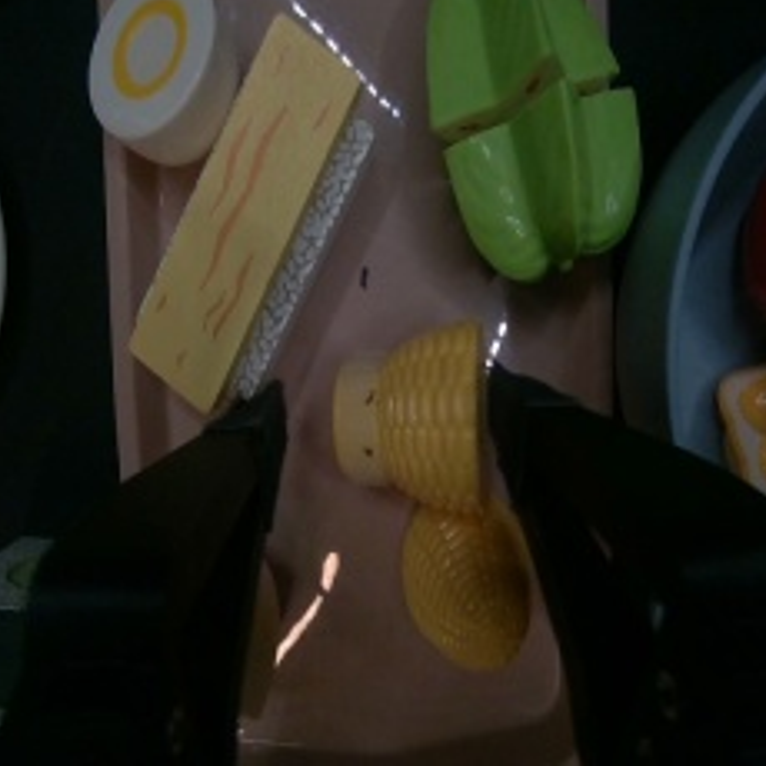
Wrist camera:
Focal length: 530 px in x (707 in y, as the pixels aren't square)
Which direction in the image, down or up, should the cheese slice @ (241, 211) be moved toward the pink tray @ (178, 427)? Answer: down
Estimate the width of the cheese slice @ (241, 211): is it above 0.69 in? Return a boolean. Answer: true
